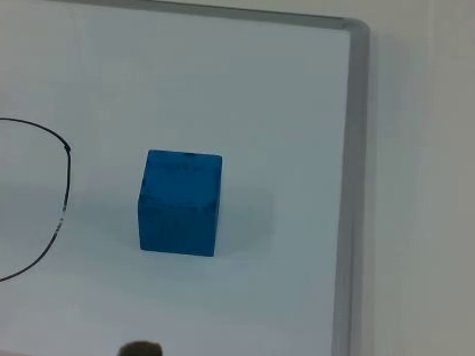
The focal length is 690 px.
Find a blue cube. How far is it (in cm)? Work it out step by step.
Pixel: (182, 183)
Edges: (174, 253), (183, 153)
Apparent span = √((183 - 174)² + (253 - 153)²) = 100 px
Actual span ≈ 6.8 cm
Distance from the camera = focal length × actual span / apparent span = 690 × 6.8 / 100 = 46.9 cm
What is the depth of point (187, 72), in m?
0.598
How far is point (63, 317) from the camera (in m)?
0.441
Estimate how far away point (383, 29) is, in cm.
64.5
